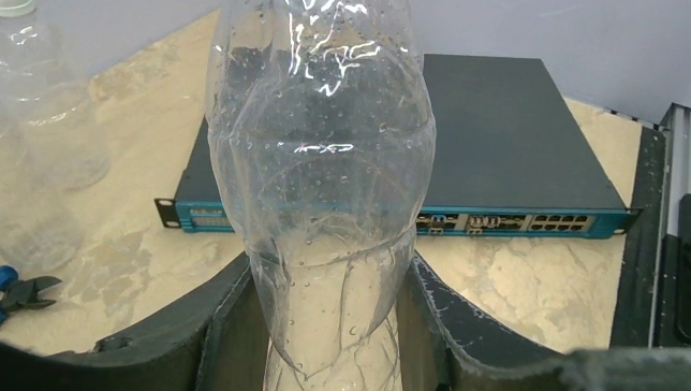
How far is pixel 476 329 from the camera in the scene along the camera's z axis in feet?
0.27

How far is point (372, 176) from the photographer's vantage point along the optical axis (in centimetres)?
9.3

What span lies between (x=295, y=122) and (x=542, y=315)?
399 mm

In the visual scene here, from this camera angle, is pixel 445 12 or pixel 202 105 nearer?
pixel 202 105

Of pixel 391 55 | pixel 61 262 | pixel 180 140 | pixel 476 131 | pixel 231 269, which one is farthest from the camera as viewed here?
pixel 180 140

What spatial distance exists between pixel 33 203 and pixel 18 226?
0.069ft

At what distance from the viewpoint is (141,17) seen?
68.8 centimetres

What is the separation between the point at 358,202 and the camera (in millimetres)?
95

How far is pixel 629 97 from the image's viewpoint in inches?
26.29

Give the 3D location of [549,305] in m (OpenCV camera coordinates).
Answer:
(0.190, 0.102, 0.426)

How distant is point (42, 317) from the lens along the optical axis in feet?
1.32

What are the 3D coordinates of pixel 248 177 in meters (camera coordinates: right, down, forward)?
(-0.020, -0.004, 0.095)

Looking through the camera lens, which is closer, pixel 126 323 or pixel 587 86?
pixel 126 323

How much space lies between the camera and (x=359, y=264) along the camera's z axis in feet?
0.34

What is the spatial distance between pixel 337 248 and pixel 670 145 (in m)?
0.66

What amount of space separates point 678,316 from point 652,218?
0.13 metres

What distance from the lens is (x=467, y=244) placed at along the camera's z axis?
47.0 centimetres

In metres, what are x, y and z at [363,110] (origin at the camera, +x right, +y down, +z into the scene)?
(0.004, -0.017, 0.091)

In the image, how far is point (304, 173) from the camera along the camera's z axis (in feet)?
0.30

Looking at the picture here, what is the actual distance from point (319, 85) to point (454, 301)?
0.05 m

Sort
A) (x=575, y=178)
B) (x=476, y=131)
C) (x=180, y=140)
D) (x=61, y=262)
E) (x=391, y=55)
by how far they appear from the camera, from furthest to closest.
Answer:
(x=180, y=140) → (x=476, y=131) → (x=575, y=178) → (x=61, y=262) → (x=391, y=55)

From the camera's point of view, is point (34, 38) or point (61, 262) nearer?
point (34, 38)
